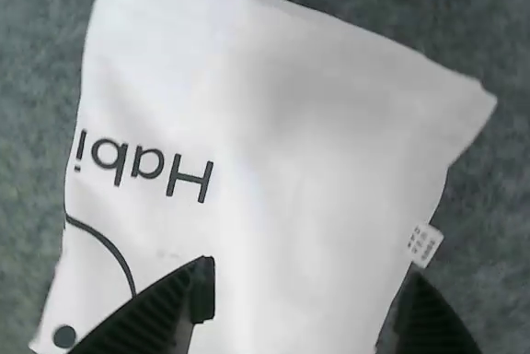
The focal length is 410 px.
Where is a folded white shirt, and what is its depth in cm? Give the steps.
Position in the image: (291, 166)
Edges: (71, 149), (413, 229)
Size in pixels = √((413 - 71)² + (229 - 149)²) = 351 px
True size ≈ 15.7 cm
Distance from the camera = focal length × true size / size in pixels = 410 × 15.7 / 351 = 18.3 cm
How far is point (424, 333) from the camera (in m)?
0.093
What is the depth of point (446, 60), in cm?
16.9
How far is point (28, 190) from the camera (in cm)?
19.1
